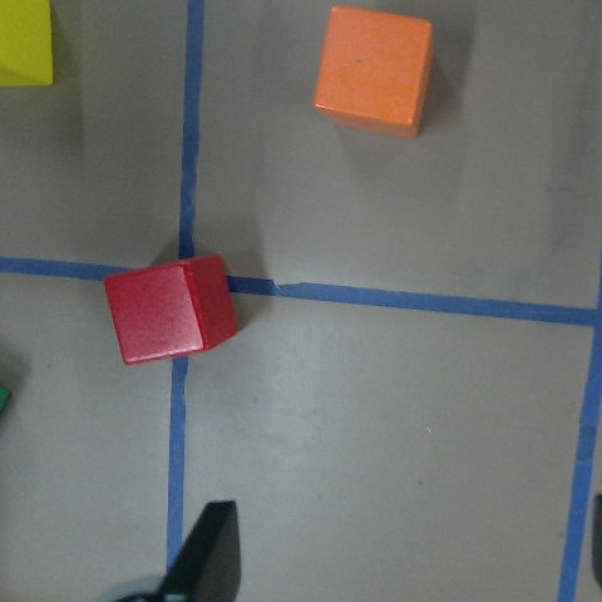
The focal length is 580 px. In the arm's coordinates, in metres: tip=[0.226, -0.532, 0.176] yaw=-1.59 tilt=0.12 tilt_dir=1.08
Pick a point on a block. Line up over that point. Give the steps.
Block: pixel (379, 53)
Where the gripper would land: (425, 381)
Gap right in the picture ≈ -0.018 m
Gap up in the picture ≈ 0.169 m
Picture right, in the arm's axes = (cos(yaw), sin(yaw)) = (cos(-1.59), sin(-1.59)) = (-0.019, -1.000)
Picture up, in the arm's axes = (-sin(yaw), cos(yaw)) = (1.000, -0.019)
Move = gap right * picture right + gap up * picture up = -0.018 * (-0.019, -1.000) + 0.169 * (1.000, -0.019) = (0.169, 0.015) m
Target = tip + move = (0.226, -0.532) + (0.169, 0.015) = (0.395, -0.517) m
Length of the move = sqrt(0.169^2 + 0.015^2) = 0.170 m
Lined up before moving (within 0.02 m)? 0.170 >= 0.02, so no
